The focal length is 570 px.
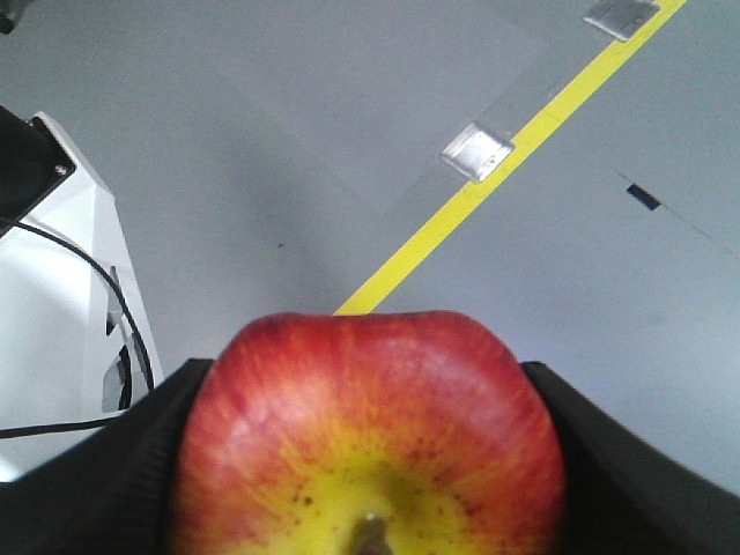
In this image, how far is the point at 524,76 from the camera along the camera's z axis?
1.269 metres

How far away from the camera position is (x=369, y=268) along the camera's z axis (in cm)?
124.6

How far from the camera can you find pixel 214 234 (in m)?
1.362

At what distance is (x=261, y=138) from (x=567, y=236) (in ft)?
2.448

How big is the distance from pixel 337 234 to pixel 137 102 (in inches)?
33.02

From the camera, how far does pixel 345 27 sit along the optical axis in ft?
4.979

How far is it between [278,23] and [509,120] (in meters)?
0.714

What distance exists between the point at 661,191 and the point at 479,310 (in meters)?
0.453

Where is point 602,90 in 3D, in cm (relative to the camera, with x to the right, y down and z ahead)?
(52.3, -36.9, 127.8)

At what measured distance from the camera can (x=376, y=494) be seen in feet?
0.310

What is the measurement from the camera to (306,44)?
1.522m

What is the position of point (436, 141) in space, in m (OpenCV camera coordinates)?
(0.155, -0.258, 1.283)

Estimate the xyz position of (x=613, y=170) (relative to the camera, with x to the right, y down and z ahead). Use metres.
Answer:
(0.521, -0.183, 1.218)

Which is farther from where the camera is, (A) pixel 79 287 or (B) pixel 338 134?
(B) pixel 338 134

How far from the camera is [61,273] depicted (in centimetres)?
52.0

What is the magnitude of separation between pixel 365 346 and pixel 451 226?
1.159 meters

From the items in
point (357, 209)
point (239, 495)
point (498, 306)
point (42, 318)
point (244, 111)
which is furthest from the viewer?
point (244, 111)

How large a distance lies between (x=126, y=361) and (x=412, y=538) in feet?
1.722

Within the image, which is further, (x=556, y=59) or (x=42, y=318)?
(x=556, y=59)

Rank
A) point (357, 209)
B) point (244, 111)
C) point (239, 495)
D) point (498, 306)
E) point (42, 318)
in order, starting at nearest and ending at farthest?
point (239, 495), point (42, 318), point (357, 209), point (498, 306), point (244, 111)

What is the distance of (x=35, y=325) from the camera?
487mm

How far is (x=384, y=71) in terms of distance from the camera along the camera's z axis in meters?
1.071

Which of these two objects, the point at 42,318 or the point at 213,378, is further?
the point at 42,318
